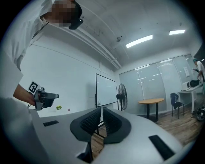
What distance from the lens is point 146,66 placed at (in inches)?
76.96

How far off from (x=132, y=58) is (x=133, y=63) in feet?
1.331

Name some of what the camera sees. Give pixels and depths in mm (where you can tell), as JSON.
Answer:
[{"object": "whiteboard", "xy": [105, 89], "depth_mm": 1515}, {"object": "fan", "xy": [122, 93], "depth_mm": 1374}, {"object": "round table", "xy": [150, 102]}]

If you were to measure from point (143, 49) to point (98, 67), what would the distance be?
2.908 meters

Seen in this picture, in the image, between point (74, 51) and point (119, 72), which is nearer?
point (74, 51)

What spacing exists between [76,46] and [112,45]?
191.3 cm

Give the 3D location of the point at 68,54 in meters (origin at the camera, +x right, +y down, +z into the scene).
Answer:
(-0.996, -0.765, 1.073)

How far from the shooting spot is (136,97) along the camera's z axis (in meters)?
2.079

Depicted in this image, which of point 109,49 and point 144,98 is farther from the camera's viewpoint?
point 109,49

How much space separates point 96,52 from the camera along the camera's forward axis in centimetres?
217.9

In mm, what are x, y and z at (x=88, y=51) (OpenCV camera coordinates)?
(-597, -1230, 1769)

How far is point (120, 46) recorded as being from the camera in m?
2.312

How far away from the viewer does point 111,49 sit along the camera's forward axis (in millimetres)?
2207

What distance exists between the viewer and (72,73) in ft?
3.654

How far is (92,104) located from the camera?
1349mm

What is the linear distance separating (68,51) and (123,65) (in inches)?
114.40

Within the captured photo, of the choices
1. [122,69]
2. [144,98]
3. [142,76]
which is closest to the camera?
[144,98]

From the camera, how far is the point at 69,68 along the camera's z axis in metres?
1.062
